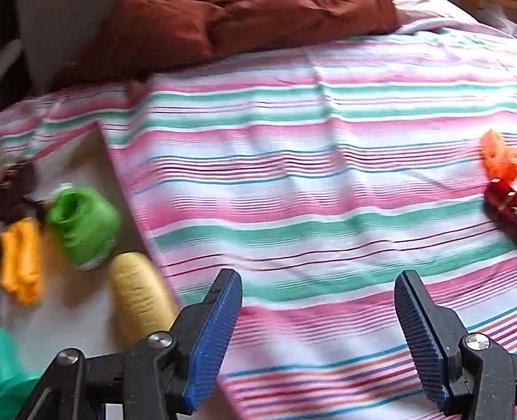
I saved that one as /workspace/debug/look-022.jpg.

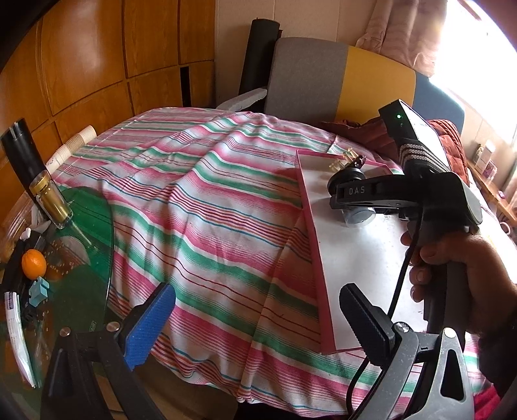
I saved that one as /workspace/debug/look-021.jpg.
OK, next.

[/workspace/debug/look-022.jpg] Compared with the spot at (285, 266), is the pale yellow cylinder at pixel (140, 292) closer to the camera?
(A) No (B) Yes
(B) Yes
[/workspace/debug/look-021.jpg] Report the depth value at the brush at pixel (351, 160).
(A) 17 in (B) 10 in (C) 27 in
(B) 10 in
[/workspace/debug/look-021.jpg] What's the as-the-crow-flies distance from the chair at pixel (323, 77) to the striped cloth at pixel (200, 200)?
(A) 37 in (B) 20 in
(A) 37 in
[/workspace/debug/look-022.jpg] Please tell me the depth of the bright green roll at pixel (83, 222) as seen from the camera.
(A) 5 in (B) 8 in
(B) 8 in
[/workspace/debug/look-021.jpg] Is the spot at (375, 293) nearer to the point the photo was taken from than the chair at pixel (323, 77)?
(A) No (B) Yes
(B) Yes
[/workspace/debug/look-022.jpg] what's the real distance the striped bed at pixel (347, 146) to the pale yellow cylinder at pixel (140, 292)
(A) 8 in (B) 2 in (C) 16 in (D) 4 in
(A) 8 in
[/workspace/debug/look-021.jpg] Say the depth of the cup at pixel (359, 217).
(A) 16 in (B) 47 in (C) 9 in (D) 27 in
(C) 9 in
